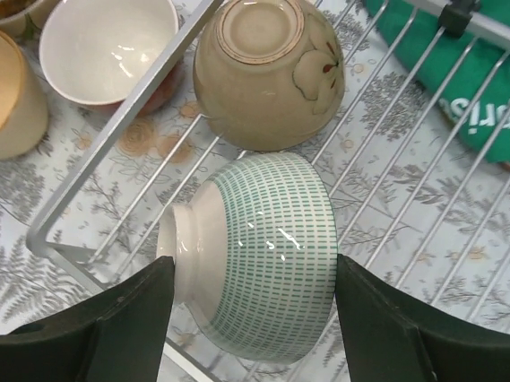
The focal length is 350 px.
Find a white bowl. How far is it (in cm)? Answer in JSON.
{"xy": [99, 45], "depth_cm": 31.7}
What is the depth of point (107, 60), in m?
0.325
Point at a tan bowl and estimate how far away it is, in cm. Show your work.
Position in the image: (10, 114)
Endpoints: (9, 38), (9, 157)
Apparent size = 157 - 38 = 119 px
True size ≈ 9.7 cm
Depth = focal length * true size / apparent size = 350 * 9.7 / 119 = 28.5 cm
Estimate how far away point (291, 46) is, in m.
0.203
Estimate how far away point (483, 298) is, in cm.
26.1
